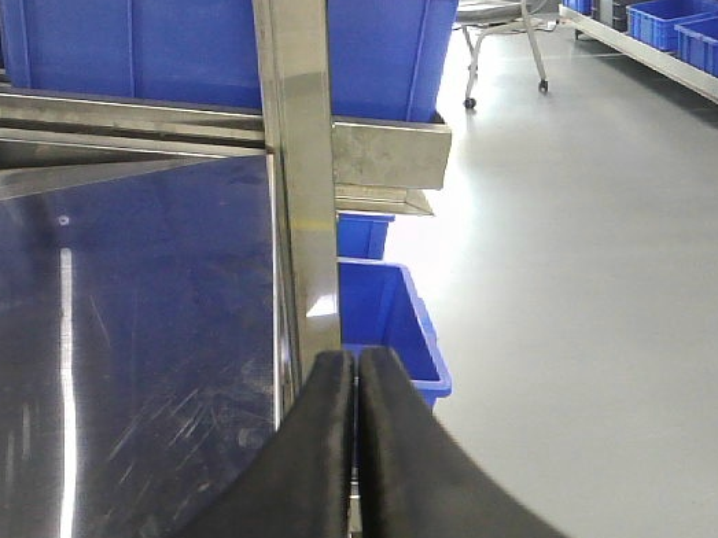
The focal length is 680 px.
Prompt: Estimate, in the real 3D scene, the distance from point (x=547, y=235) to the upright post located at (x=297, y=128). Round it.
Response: about 64 inches

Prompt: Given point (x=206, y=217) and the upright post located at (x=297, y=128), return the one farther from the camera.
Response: the upright post located at (x=297, y=128)

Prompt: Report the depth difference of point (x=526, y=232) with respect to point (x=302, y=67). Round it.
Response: about 61 inches

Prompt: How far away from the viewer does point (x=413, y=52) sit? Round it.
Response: about 28 inches

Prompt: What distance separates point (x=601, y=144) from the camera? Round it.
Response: about 111 inches

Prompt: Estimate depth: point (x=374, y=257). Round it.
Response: about 55 inches

